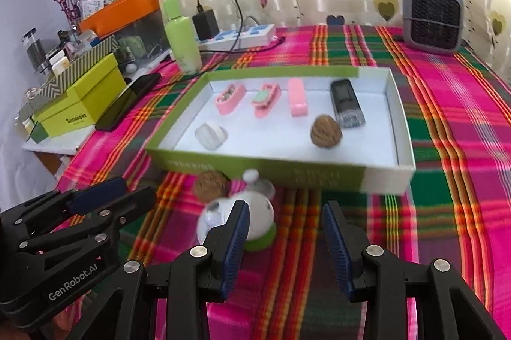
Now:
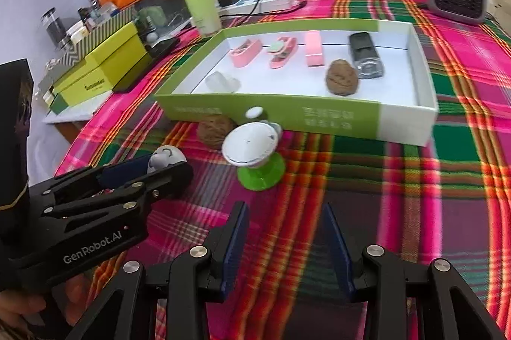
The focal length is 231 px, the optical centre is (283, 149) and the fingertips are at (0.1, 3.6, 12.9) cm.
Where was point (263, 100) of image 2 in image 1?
[257, 162]
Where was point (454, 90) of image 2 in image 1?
[430, 133]
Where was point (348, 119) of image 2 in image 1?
[334, 178]
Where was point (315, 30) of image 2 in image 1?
[298, 76]
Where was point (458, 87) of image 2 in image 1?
[433, 130]
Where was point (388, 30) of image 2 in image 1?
[368, 76]
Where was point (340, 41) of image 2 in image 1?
[322, 87]
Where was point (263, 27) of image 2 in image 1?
[246, 72]
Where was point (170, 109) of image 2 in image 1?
[161, 161]
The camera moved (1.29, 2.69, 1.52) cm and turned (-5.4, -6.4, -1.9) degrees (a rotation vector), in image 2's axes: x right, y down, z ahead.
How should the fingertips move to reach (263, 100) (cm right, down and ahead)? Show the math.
Same point in image 1: (257, 162)
Lens distortion: small
Corrected for the turn = (257, 162) rotated by (5.4, 6.4, 1.9) degrees = (283, 140)
Disparity in y = 140 - 100 = 40 px
Pixels from centre = 140 - 149 = -9 px
Depth = (focal length * move down - pixels from centre * move ahead) / disparity = (231 * 2.69 - (-9) * 1.52) / 40 = (621.39 - (-13.68)) / 40 = 635.07 / 40 = 15.9 cm
Right of the camera = (x - centre x) * depth / focal length = (263 - 283) * 15.9 / 231 = -1.4 cm
Down from the camera = (y - centre y) * depth / focal length = (100 - 149) * 15.9 / 231 = -3.4 cm
Offset = (right, down, depth) - fingertips = (-1.4, -3.4, 15.9) - (0.1, 3.6, 12.9) = (-1.5, -7.0, 3.0) cm
Between the fingers? no
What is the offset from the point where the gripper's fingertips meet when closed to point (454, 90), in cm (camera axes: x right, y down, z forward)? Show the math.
Same point in image 1: (430, 133)
Lens distortion: too large to triangulate
Depth by eye ≈ 16.9 cm
Right of the camera ≈ 16.2 cm
Down from the camera ≈ -5.6 cm
Offset = (right, down, depth) - fingertips = (16.2, -5.6, 16.9) - (0.1, 3.6, 12.9) = (16.1, -9.2, 4.0) cm
Between the fingers? no
